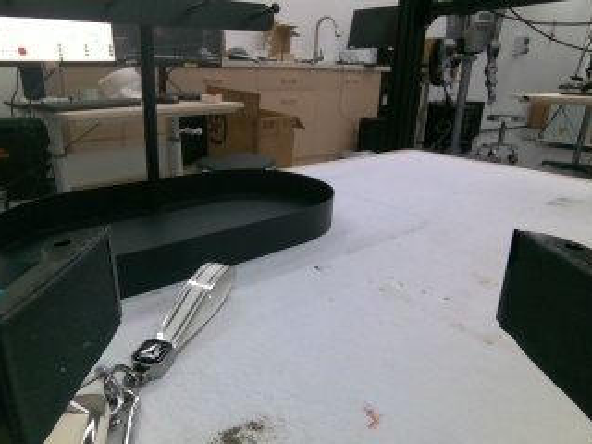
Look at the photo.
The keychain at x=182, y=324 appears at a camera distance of 21.7 cm.
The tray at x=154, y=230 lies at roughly 35.0 cm from the camera.
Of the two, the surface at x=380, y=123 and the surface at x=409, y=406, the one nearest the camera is the surface at x=409, y=406.
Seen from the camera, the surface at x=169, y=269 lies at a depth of 25.9 cm.
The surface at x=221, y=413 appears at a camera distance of 16.6 cm.
